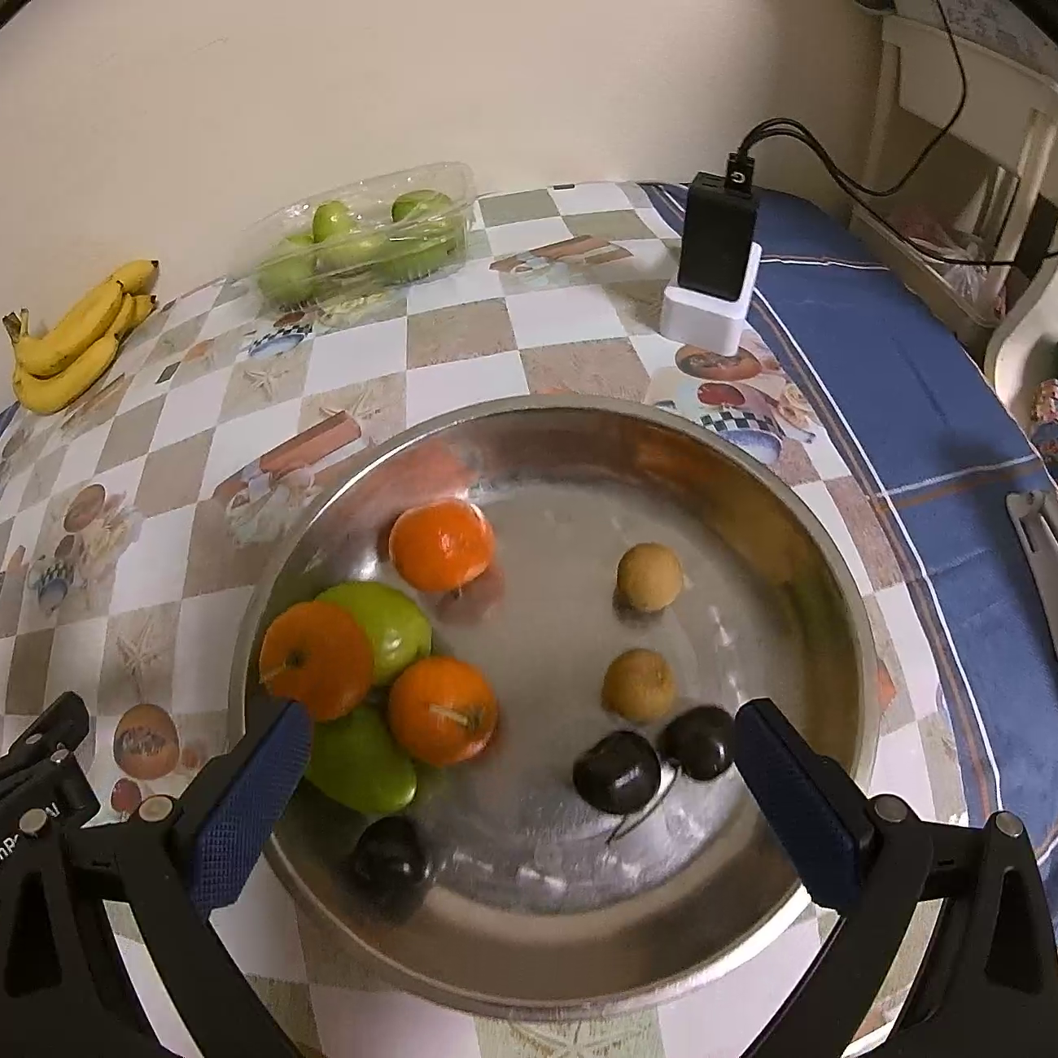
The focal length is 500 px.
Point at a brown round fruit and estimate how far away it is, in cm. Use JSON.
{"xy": [636, 684], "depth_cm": 15.9}
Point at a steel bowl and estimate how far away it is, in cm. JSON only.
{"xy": [545, 912], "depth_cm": 14.5}
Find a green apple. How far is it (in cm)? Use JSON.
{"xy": [360, 766], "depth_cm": 14.9}
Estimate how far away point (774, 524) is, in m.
0.177
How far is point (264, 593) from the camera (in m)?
0.178
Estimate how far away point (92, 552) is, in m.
0.242
